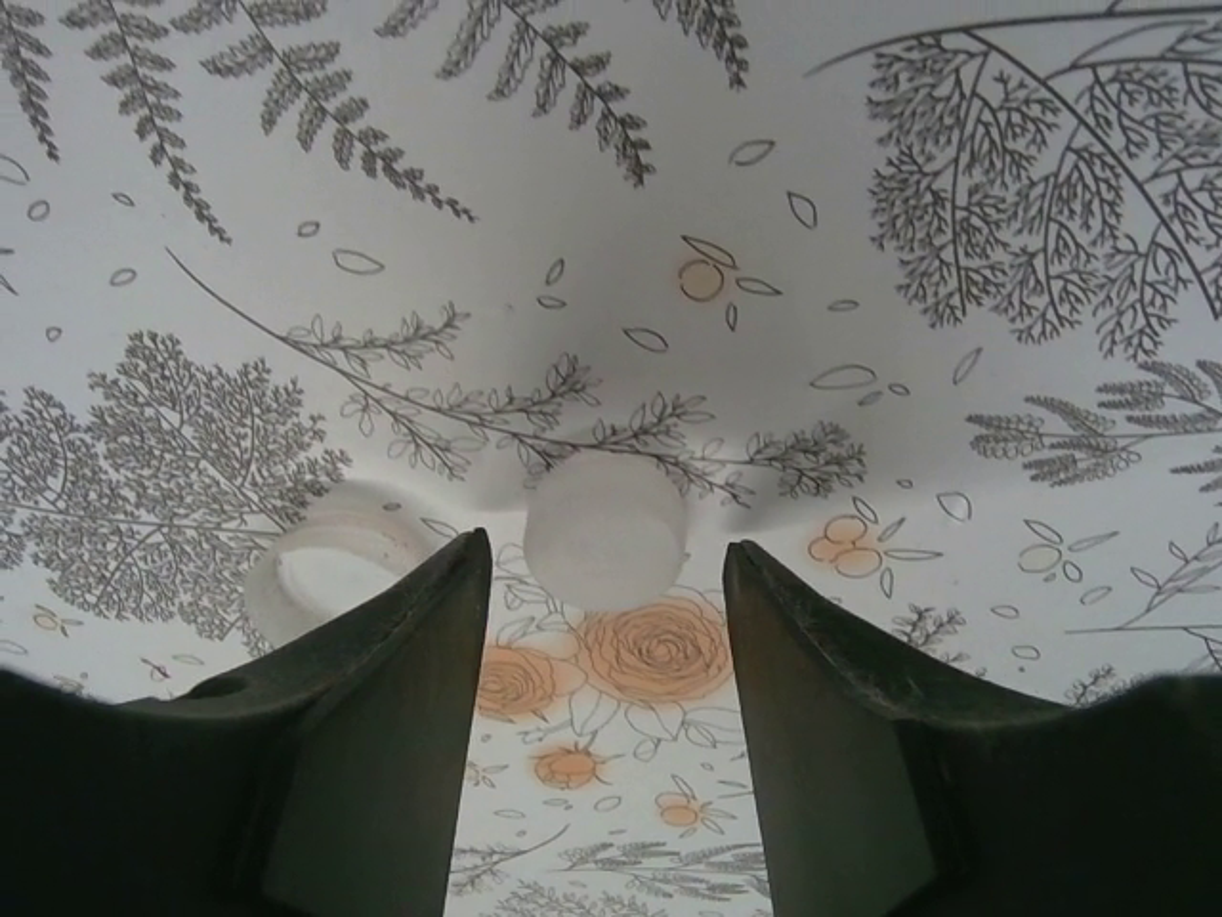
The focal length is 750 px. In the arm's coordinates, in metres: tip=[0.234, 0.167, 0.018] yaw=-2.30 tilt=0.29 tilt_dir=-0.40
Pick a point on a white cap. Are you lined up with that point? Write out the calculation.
White cap: at (604, 520)
Spot straight below the gripper: (606, 552)
Error right in the image ≈ 0.001 m
Error up in the image ≈ 0.011 m
Image right, in the arm's axes = (cos(yaw), sin(yaw)) = (cos(-2.30), sin(-2.30)) = (-0.666, -0.746)
Image up, in the arm's axes = (-sin(yaw), cos(yaw)) = (0.746, -0.666)
Move = error right × image right + error up × image up = 0.001 × (-0.666, -0.746) + 0.011 × (0.746, -0.666) = (0.008, -0.008) m
New position = tip + move = (0.234, 0.167) + (0.008, -0.008) = (0.242, 0.159) m
Length of the move = √(0.008² + (-0.008)²) = 0.011 m
Lined up (within 0.02 m)? 0.011 < 0.02, so yes
